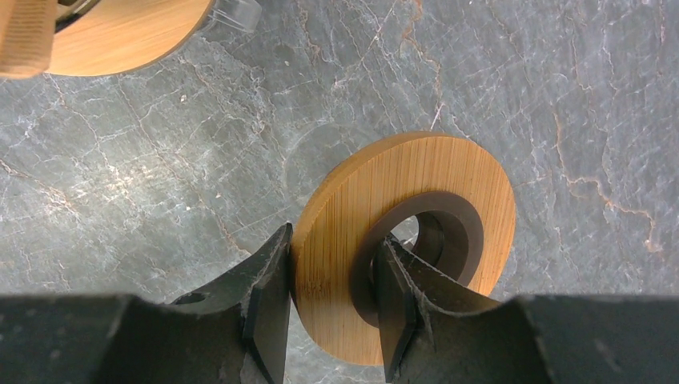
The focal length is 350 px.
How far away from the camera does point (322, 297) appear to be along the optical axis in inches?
4.84

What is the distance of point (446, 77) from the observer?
276 mm

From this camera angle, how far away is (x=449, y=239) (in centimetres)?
14.8

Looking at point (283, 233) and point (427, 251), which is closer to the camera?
point (283, 233)

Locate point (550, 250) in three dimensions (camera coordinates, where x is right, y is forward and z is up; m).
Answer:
(0.229, 0.370, -0.062)

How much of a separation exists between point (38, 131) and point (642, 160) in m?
0.531

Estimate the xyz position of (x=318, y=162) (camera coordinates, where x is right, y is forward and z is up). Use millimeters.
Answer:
(-15, 273, 24)

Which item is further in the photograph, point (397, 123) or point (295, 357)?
point (295, 357)

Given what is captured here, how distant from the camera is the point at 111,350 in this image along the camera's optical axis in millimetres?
32

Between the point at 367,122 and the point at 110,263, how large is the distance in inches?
8.76

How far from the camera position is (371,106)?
26.9cm

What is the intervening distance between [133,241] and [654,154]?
50.5 centimetres

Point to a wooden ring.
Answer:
(472, 172)

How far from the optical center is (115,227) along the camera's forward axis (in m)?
0.250

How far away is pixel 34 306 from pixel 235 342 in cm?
3.4

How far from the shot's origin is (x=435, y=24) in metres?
0.260

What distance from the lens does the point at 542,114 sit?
31.1 cm
